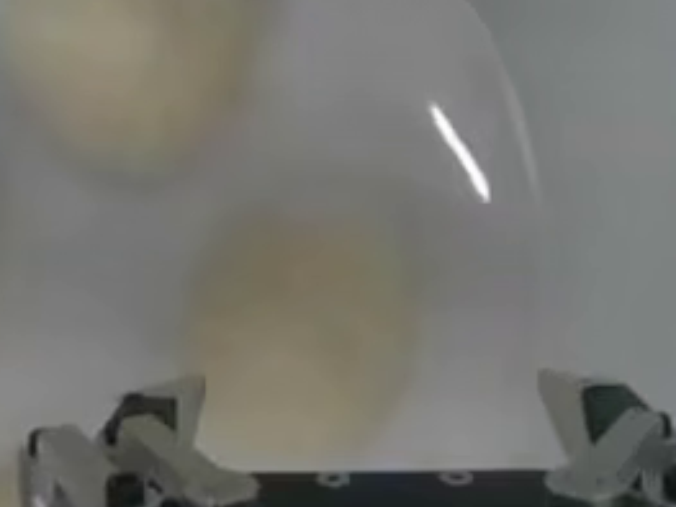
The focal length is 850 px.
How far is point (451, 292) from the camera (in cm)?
30.6
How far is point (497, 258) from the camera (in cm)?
31.0
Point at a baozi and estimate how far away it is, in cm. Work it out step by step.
Location: (299, 322)
Opposite edges: (186, 335), (417, 335)
Apparent size = 417 - 186 = 231 px
True size: about 8.2 cm
Distance from the camera = focal length * true size / apparent size = 850 * 8.2 / 231 = 30.2 cm
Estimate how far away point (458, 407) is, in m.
0.306
